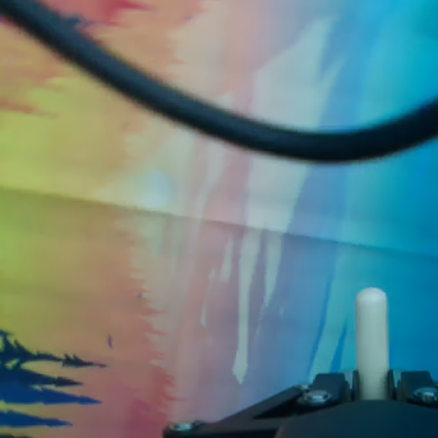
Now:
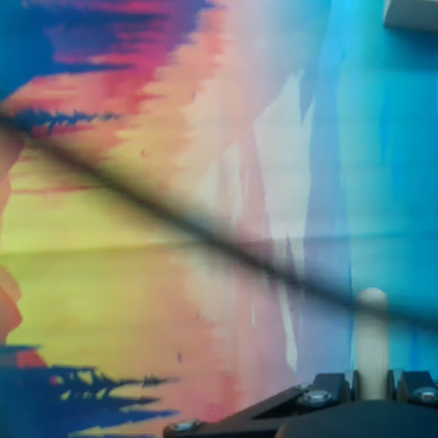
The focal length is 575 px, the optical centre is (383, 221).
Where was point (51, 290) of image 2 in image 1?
out of view
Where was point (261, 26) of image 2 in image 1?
out of view
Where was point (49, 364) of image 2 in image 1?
out of view
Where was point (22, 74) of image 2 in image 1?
out of view
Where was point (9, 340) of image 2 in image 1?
out of view
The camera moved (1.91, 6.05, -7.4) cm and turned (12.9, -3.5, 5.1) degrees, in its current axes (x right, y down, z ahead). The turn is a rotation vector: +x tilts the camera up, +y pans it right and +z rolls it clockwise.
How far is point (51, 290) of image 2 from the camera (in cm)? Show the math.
Same point in image 1: out of view, so can't triangulate
Depth by eye ≈ 43.3 cm
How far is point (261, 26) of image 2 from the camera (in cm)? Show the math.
Same point in image 1: out of view, so can't triangulate
Depth by eye ≈ 47.7 cm
